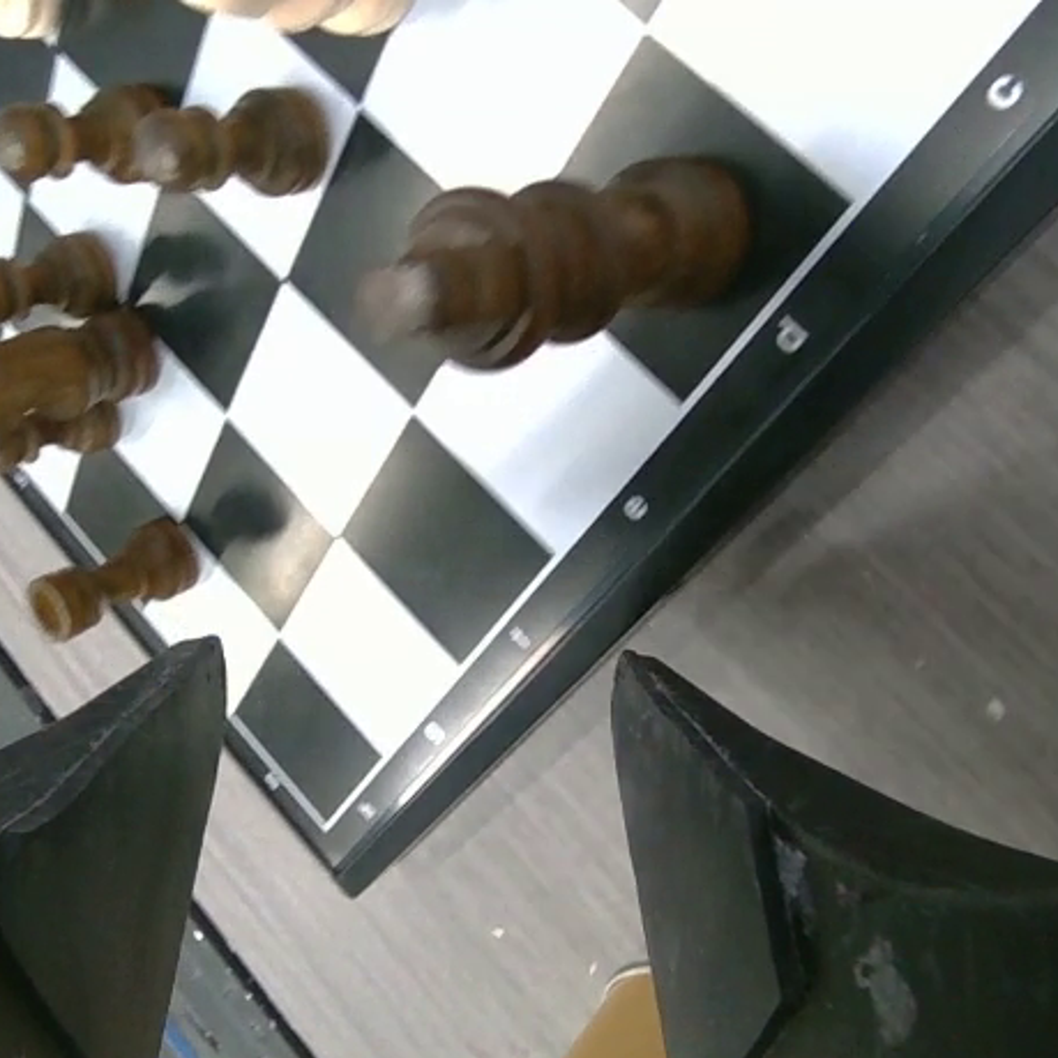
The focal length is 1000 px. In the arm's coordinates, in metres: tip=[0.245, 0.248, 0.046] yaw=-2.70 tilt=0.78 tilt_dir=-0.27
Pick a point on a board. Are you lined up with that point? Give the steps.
Board: at (450, 517)
Spot straight below the gripper: (503, 610)
Gap right in the image ≈ -0.010 m
Gap up in the image ≈ 0.015 m
Image right, in the arm's axes = (cos(yaw), sin(yaw)) = (cos(-2.70), sin(-2.70)) = (-0.904, -0.427)
Image up, in the arm's axes = (-sin(yaw), cos(yaw)) = (0.427, -0.904)
Move = gap right × image right + gap up × image up = -0.010 × (-0.904, -0.427) + 0.015 × (0.427, -0.904) = (0.015, -0.009) m
Target = tip + move = (0.245, 0.248) + (0.015, -0.009) = (0.260, 0.239) m
Distance to move = √(0.015² + (-0.009)²) = 0.017 m
Lined up (within 0.02 m)? 0.017 < 0.02, so yes
